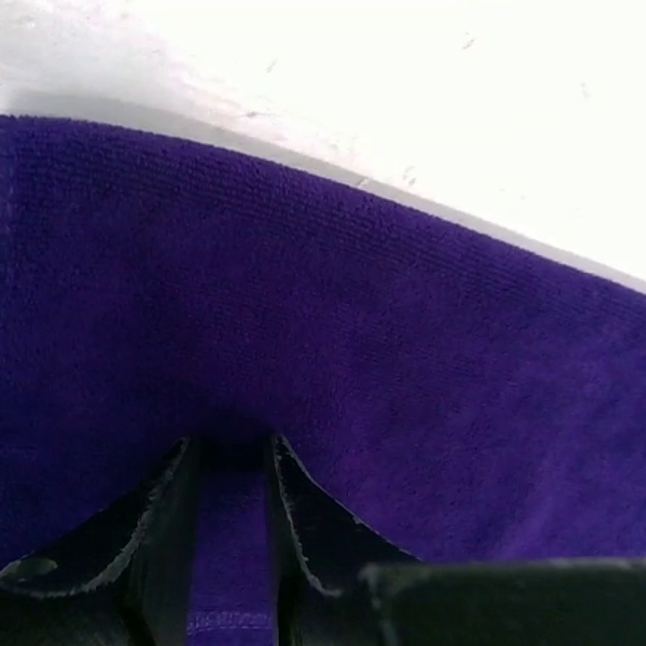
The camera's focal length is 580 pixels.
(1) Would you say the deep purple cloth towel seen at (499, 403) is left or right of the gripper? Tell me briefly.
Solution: Easy: right.
